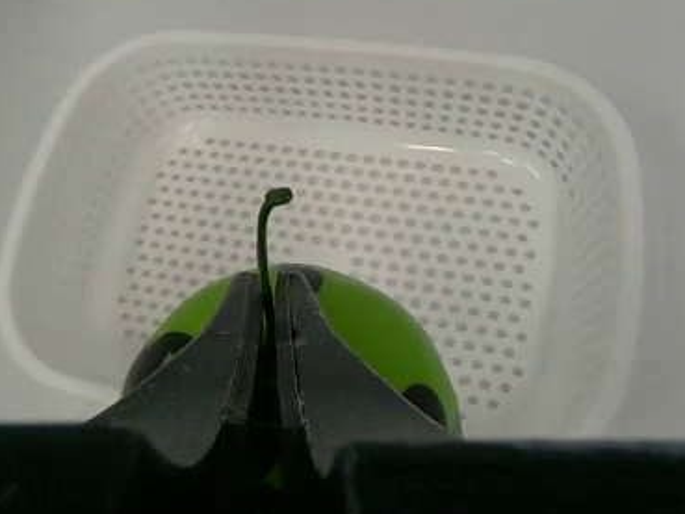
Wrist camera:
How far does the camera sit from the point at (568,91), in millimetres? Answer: It's 419 millimetres away.
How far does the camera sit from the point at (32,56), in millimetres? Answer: Estimated at 583 millimetres.
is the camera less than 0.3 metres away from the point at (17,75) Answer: No
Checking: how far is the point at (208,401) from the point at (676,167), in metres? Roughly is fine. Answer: Looks like 0.47 metres.
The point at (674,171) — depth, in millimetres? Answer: The point at (674,171) sits about 483 millimetres away.
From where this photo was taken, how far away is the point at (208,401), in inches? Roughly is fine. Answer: 3 inches from the camera.
